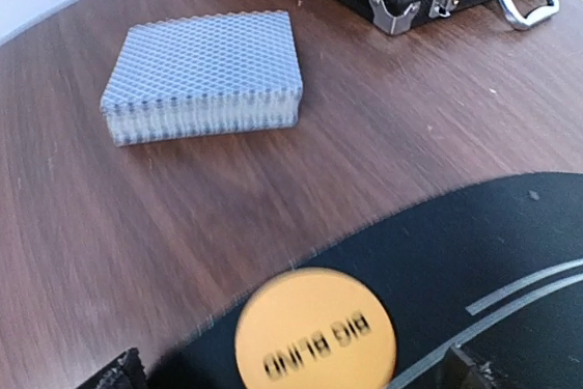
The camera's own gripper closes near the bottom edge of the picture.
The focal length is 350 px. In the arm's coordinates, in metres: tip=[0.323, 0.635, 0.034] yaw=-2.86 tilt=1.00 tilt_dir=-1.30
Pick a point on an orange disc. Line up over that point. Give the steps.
Orange disc: pixel (313, 349)
Where the gripper would land: (296, 376)
Gap right in the image ≈ 0.006 m
Gap up in the image ≈ 0.009 m
Image right, in the arm's axes = (cos(yaw), sin(yaw)) = (cos(-2.86), sin(-2.86)) = (-0.961, -0.278)
Image up, in the arm's axes = (-sin(yaw), cos(yaw)) = (0.278, -0.961)
Move = gap right × image right + gap up × image up = 0.006 × (-0.961, -0.278) + 0.009 × (0.278, -0.961) = (-0.003, -0.010) m
New position = tip + move = (0.323, 0.635) + (-0.003, -0.010) = (0.320, 0.625) m
Distance to move = √((-0.003)² + (-0.010)²) = 0.010 m
Already lined up (within 0.02 m)? 0.010 < 0.02, so yes
